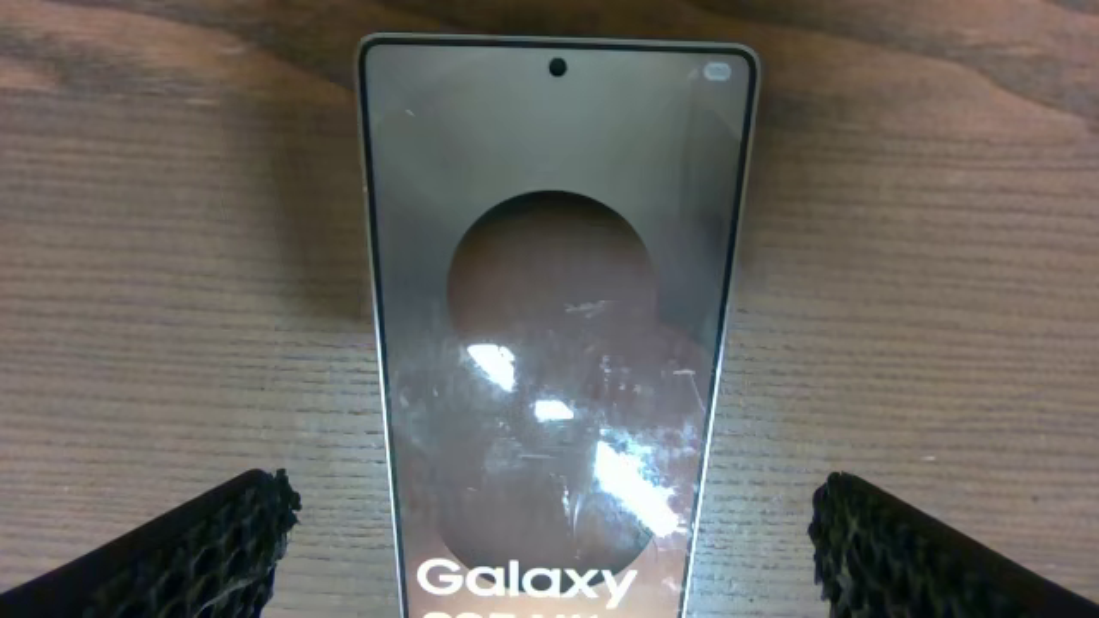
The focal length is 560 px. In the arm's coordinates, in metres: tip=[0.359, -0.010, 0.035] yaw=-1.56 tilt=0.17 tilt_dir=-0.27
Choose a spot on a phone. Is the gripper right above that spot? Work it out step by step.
Phone: at (555, 146)
Going straight down, the gripper lands at: (542, 408)
Error right in the image ≈ 0.003 m
Error up in the image ≈ 0.058 m
Image right, in the arm's axes = (cos(yaw), sin(yaw)) = (cos(-1.56), sin(-1.56)) = (0.011, -1.000)
Image up, in the arm's axes = (-sin(yaw), cos(yaw)) = (1.000, 0.011)
Move = error right * image right + error up * image up = 0.003 * (0.011, -1.000) + 0.058 * (1.000, 0.011) = (0.058, -0.002) m
New position = tip + move = (0.359, -0.010) + (0.058, -0.002) = (0.417, -0.012) m
Length of the move = sqrt(0.058^2 + (-0.002)^2) = 0.058 m
Lined up (within 0.02 m)? 0.058 >= 0.02, so no
